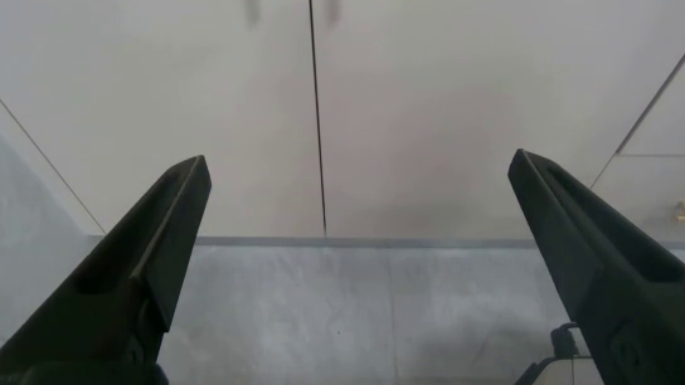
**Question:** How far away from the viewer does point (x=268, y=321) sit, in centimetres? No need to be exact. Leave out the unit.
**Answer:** 70

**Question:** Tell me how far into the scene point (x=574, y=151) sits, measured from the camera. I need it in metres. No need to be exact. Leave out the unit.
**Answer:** 0.50

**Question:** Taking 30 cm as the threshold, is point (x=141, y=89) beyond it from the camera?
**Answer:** yes

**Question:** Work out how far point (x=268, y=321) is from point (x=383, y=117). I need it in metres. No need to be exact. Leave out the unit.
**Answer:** 0.43

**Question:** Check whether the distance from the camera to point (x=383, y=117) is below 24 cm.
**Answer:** no

